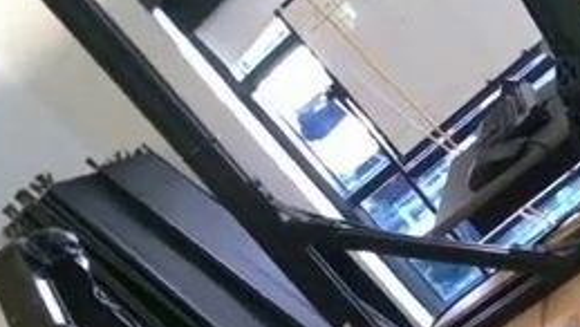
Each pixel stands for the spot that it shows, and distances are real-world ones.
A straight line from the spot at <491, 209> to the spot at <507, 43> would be 2.40 meters long.
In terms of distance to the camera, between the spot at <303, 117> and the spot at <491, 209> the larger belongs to the spot at <303, 117>.
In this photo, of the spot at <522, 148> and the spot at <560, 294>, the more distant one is the spot at <522, 148>.
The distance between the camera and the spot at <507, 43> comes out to 3.30 meters.
